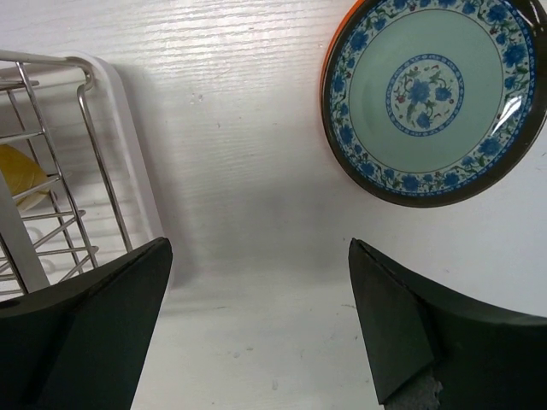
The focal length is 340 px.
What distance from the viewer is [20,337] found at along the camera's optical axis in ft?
0.20

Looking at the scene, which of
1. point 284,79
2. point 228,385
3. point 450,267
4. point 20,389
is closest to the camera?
point 20,389

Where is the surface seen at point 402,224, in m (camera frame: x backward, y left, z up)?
(-0.272, -0.105, -0.011)

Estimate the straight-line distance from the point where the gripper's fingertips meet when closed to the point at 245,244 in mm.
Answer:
130

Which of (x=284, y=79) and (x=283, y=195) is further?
(x=283, y=195)

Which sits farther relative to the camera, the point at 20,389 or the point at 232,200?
the point at 232,200

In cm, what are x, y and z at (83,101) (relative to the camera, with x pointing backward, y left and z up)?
(-22.8, 13.1, 7.5)

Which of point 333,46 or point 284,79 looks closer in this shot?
point 333,46

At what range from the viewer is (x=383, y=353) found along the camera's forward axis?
10.6cm

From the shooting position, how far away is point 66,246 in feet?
0.89

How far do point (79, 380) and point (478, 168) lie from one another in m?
0.26

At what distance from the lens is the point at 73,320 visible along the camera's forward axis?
7.7 centimetres

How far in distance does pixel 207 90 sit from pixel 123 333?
0.18 meters

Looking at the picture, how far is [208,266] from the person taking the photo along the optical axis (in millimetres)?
285

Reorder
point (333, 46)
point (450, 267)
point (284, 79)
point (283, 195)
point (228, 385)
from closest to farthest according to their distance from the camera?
point (333, 46)
point (284, 79)
point (283, 195)
point (450, 267)
point (228, 385)

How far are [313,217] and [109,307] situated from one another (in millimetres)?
193

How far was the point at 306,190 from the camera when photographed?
26.2 cm

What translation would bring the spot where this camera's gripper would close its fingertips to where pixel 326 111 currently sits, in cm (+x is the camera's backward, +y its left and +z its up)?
(-7.1, -4.1, 8.2)

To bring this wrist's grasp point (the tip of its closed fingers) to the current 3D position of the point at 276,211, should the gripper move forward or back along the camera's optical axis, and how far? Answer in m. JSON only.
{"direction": "forward", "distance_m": 0.119}

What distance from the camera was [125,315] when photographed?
0.10 meters

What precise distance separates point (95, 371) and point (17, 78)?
0.23 metres

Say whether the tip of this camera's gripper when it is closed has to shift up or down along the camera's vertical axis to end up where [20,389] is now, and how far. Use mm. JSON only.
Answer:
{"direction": "down", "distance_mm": 19}

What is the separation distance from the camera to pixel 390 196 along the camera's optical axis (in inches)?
9.57

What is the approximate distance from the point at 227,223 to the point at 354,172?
10.7 centimetres

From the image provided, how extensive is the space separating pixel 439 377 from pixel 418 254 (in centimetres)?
22.7

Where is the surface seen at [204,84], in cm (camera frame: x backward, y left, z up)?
(-23.4, 4.8, 8.8)

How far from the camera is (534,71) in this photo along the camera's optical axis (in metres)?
0.22
